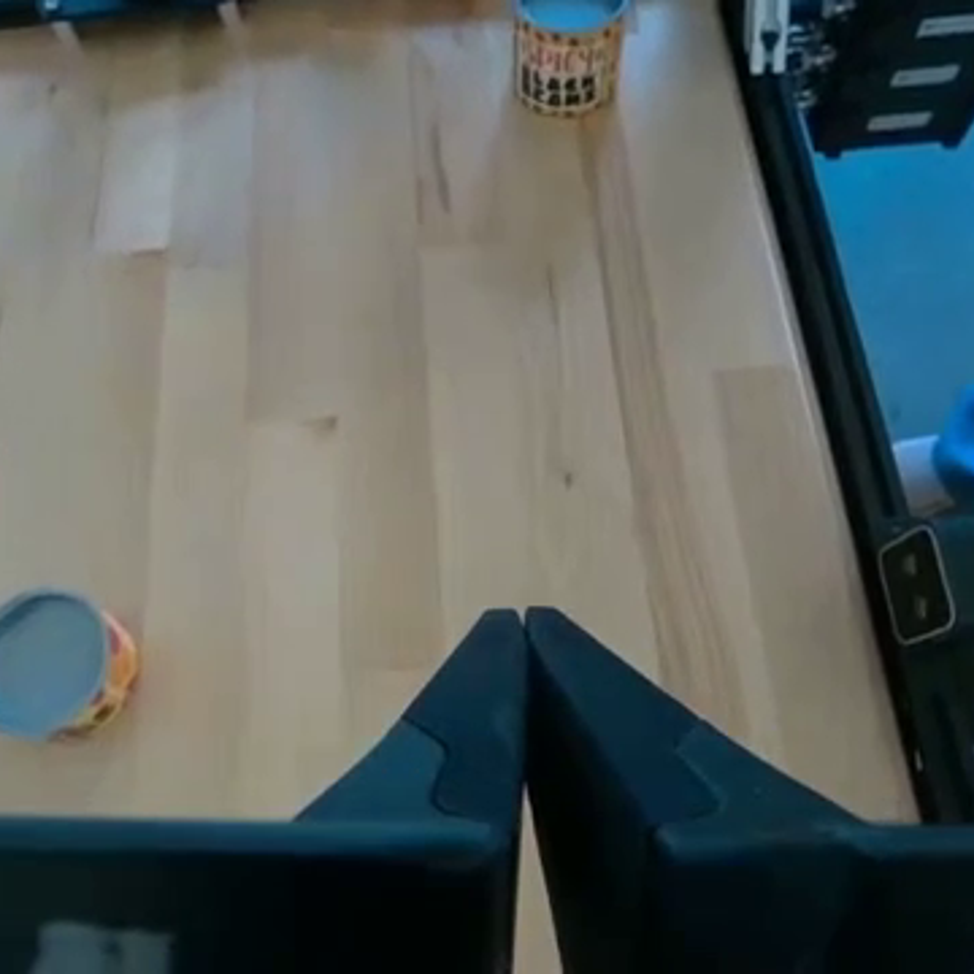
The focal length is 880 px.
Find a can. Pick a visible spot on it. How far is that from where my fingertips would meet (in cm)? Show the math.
Where the fingertips would meet: at (513, 648), depth ≈ 11.0 cm
Can: at (55, 661), depth ≈ 37.9 cm
Forward = object depth - fingertip depth = 37.9 - 11.0 = 26.9 cm
Right of the fingertips ≈ -17.4 cm
Down from the fingertips ≈ 5.3 cm
Distance = √(forward² + right² + down²) = √(26.9² + (-17.4)² + 5.3²) = 32.5 cm
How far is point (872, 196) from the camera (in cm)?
141.9
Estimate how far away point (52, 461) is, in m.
0.447
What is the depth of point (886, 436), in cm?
41.7
